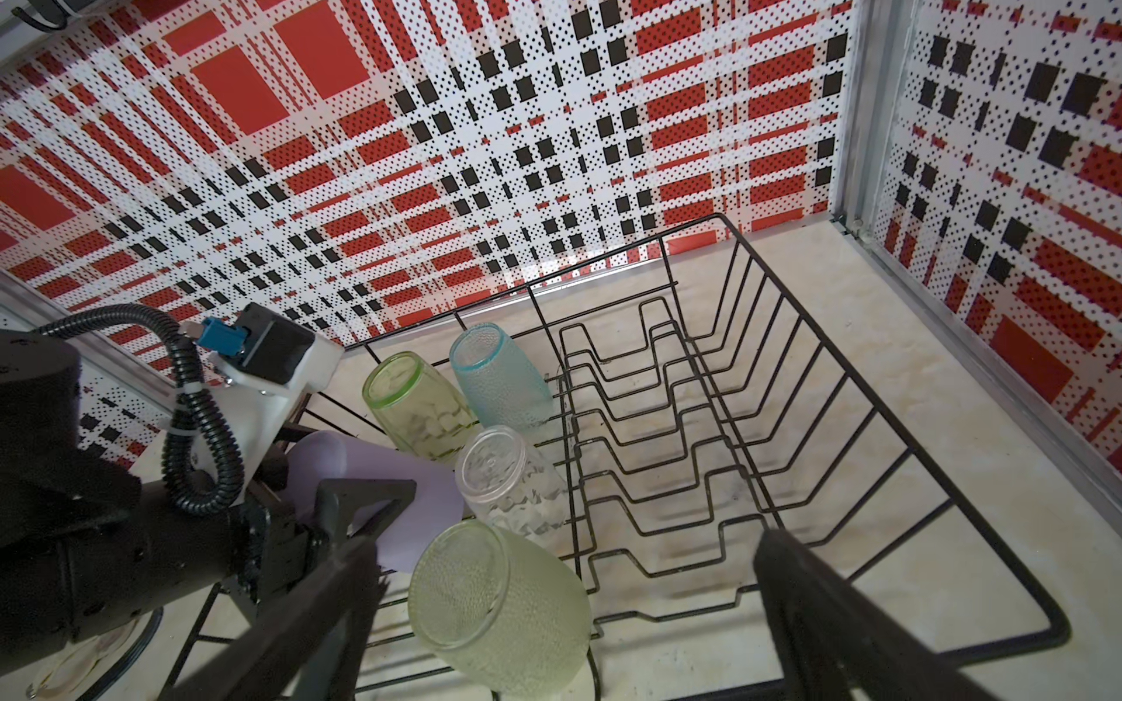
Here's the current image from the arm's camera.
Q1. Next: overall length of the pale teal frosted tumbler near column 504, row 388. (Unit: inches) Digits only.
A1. 4.1

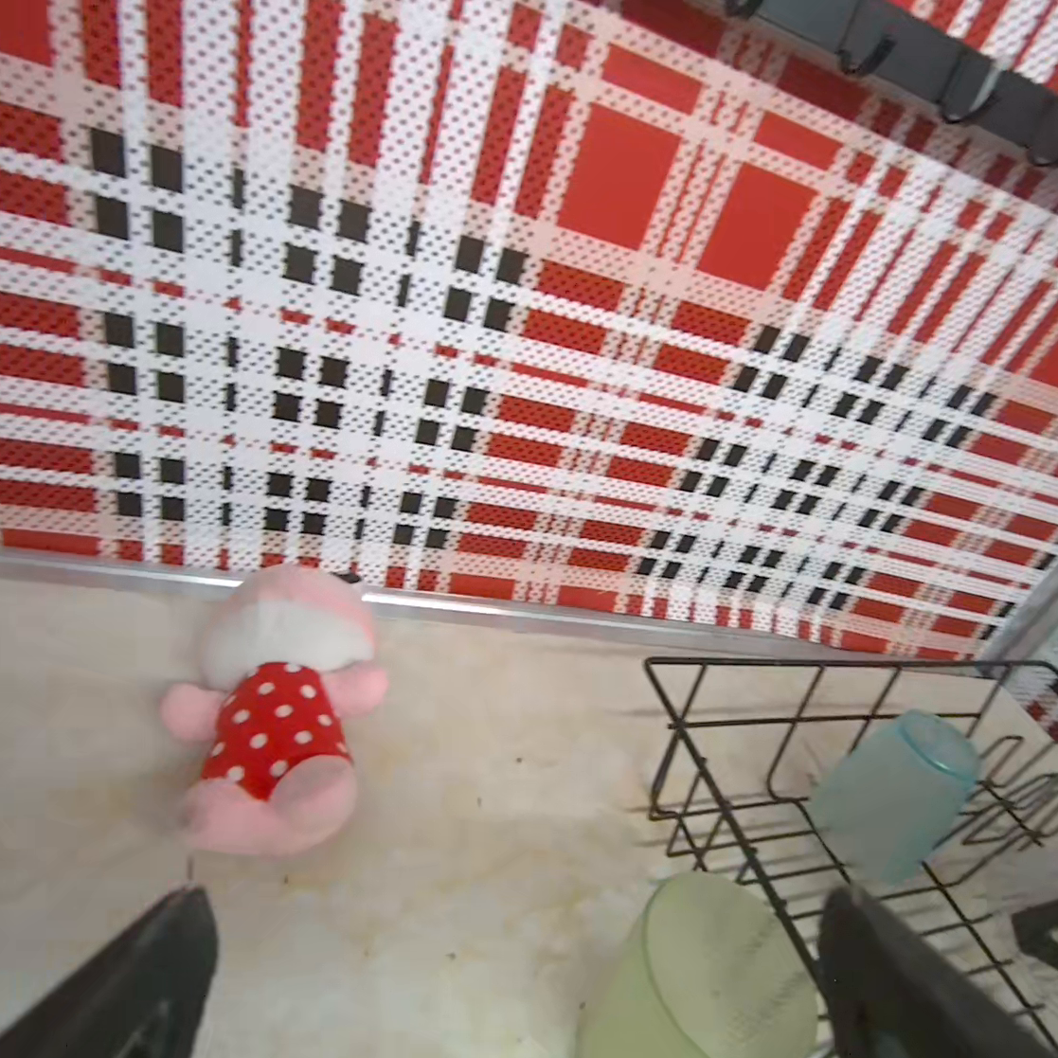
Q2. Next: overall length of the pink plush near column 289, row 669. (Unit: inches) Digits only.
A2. 6.4

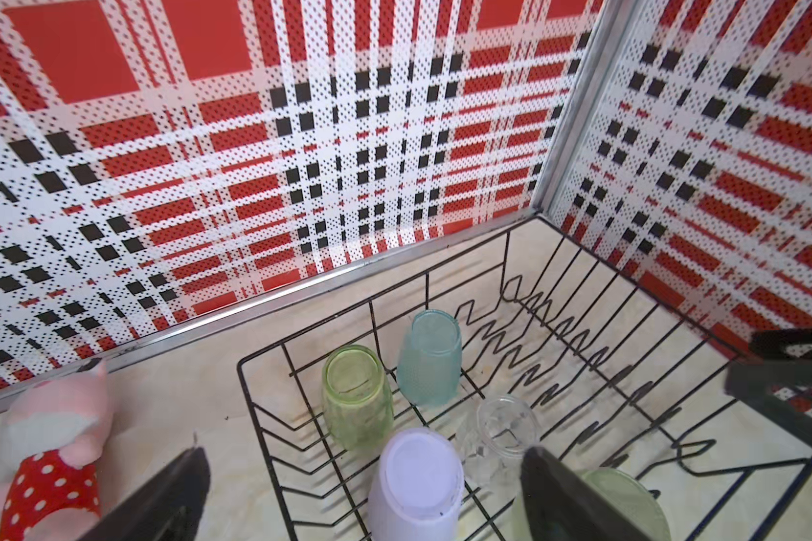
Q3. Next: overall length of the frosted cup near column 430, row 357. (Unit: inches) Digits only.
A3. 4.1

